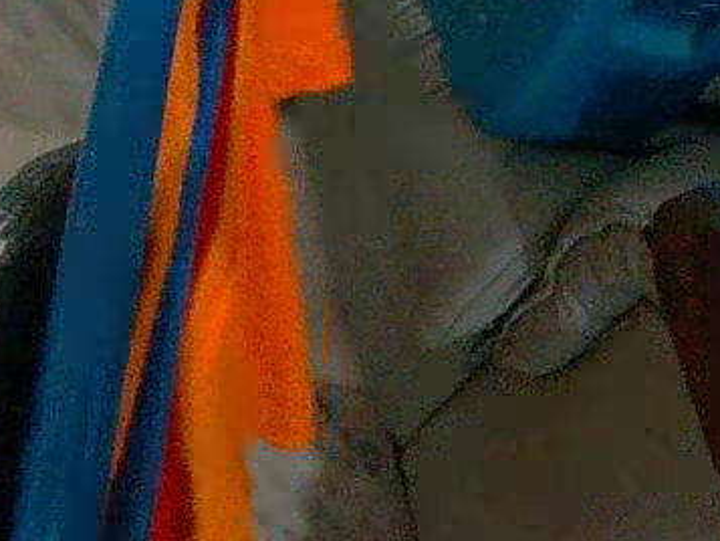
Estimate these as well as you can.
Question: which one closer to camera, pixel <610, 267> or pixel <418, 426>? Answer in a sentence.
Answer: Pixel <610, 267> is in front.

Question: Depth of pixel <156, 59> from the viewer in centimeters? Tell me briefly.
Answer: 6.3 centimetres, roughly.

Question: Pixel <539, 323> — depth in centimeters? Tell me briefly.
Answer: Approximately 58.8 centimetres.

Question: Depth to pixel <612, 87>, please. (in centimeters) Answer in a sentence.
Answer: Pixel <612, 87> sits about 52.0 centimetres away.

